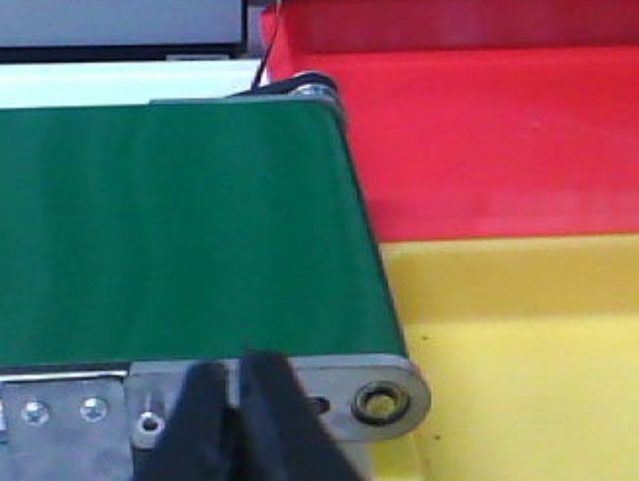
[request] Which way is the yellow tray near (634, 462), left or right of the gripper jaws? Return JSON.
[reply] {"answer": "right"}
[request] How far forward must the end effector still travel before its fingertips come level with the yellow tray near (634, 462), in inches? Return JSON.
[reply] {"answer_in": 6.5}
